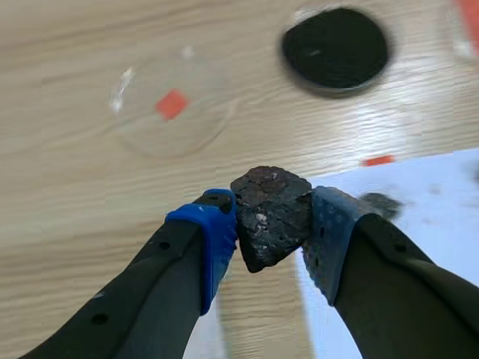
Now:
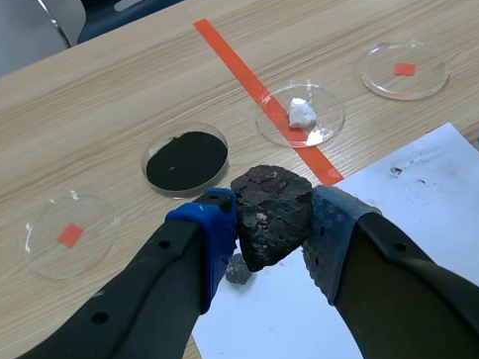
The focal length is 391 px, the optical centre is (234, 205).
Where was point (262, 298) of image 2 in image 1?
hidden
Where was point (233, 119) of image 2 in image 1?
[411, 3]
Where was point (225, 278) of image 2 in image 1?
hidden
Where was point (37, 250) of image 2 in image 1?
[129, 113]
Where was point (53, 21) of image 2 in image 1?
out of view
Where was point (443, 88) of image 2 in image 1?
out of view
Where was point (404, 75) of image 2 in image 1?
out of view
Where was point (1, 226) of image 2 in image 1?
[92, 70]
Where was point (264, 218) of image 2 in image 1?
moved
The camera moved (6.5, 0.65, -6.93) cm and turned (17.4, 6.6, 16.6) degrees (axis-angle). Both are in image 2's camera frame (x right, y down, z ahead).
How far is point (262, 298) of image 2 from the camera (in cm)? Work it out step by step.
Match in image 1: hidden, so can't triangulate
Estimated depth ≈ 30.3 cm
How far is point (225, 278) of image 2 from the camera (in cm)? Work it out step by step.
Match in image 1: hidden, so can't triangulate
Estimated depth ≈ 31.6 cm
